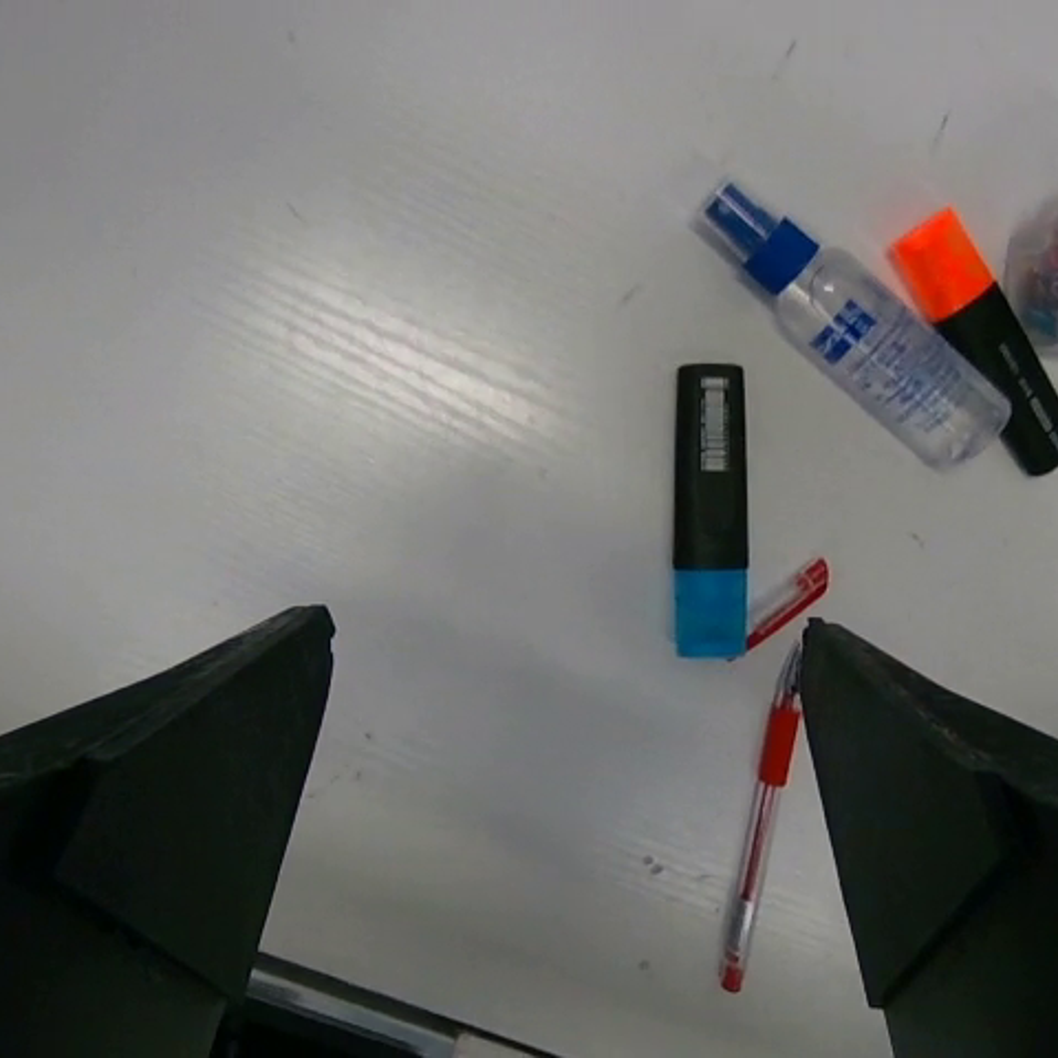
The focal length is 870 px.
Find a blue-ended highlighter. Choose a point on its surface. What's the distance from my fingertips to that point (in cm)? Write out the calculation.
Where the fingertips would meet: pixel (559, 634), depth ≈ 14.9 cm
Blue-ended highlighter: pixel (710, 424), depth ≈ 30.2 cm
Ahead = object depth − fingertip depth = 30.2 − 14.9 = 15.3 cm
Right of the fingertips ≈ 4.6 cm
Down from the fingertips ≈ -5.6 cm
Distance = √(ahead² + right² + down²) = √(15.3² + 4.6² + (-5.6)²) = 16.9 cm
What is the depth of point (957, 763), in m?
0.084
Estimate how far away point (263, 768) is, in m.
0.121
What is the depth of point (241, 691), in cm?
11.4
